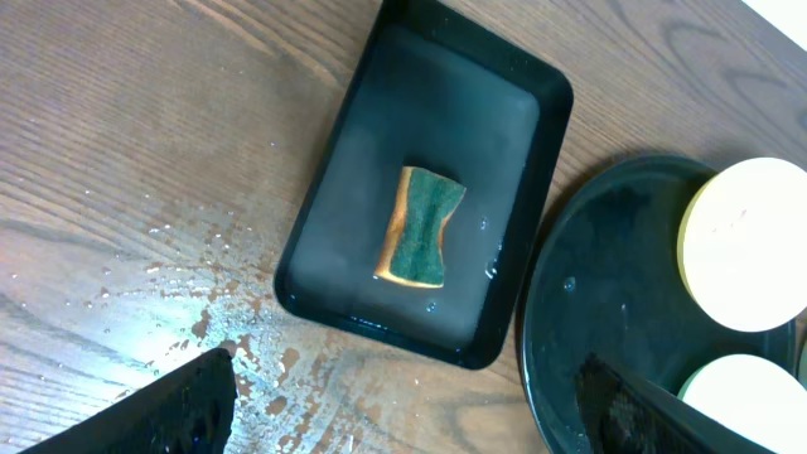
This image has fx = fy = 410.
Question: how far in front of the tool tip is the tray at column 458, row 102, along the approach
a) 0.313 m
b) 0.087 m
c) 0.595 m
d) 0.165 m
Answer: a

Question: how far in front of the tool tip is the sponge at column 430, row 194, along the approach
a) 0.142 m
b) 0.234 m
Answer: b

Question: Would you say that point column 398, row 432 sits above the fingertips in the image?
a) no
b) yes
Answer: a

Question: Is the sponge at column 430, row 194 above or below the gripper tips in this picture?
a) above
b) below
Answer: a

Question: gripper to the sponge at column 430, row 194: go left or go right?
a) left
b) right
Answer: b

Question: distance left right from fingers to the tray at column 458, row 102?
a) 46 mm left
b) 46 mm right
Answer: b

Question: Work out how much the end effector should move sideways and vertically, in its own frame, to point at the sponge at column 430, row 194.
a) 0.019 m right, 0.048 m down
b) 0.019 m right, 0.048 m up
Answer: a

